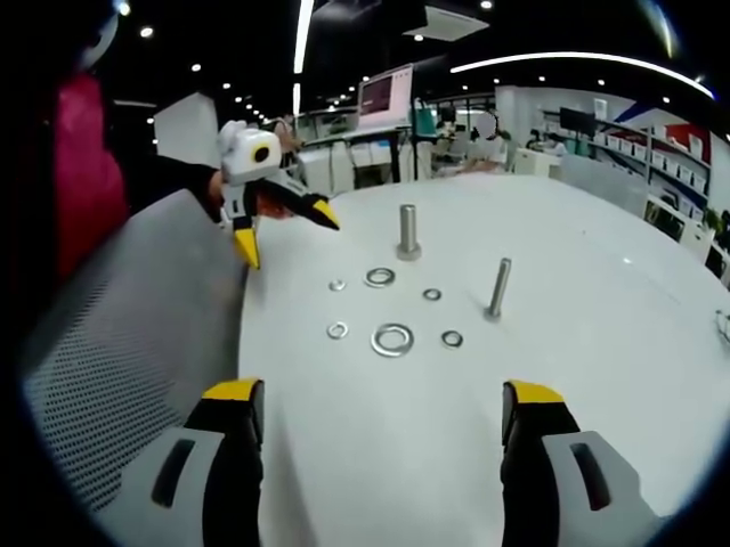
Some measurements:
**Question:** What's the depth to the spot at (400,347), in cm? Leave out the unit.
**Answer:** 19.3

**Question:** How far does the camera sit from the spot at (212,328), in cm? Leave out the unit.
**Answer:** 20.2

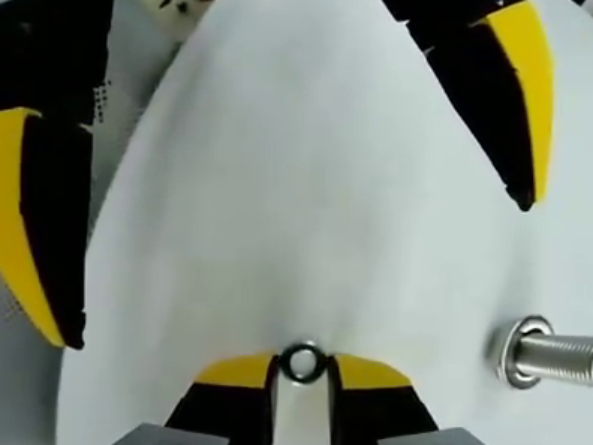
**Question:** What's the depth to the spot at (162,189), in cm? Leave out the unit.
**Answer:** 14.0

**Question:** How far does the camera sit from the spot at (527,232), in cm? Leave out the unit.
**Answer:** 13.8

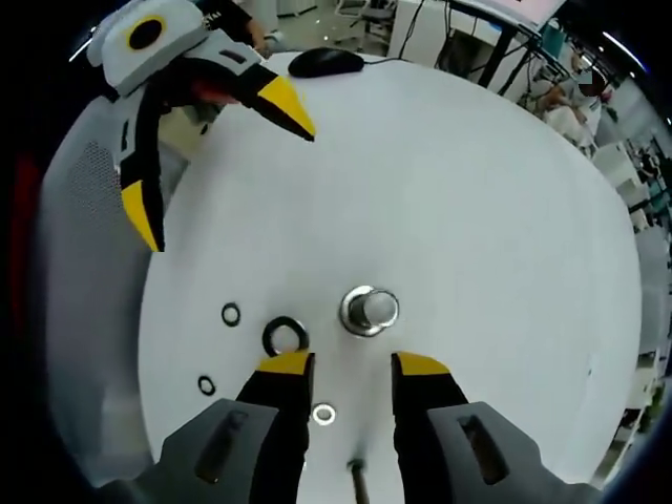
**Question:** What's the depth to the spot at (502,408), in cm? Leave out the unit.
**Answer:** 13.6

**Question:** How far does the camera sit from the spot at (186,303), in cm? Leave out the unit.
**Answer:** 15.8

